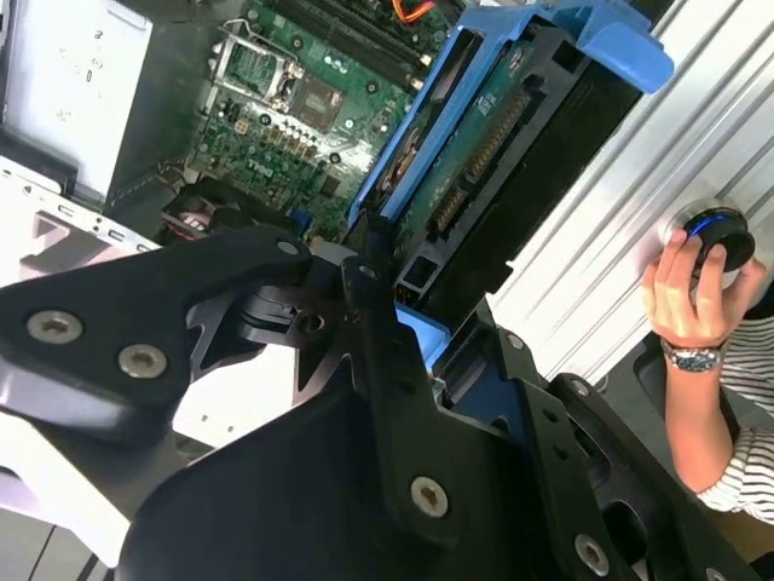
Measured from the camera, the processor chip seen at (318, 102) is 0.443 m away.
The real width of the processor chip seen at (318, 102) is roughly 0.041 m.
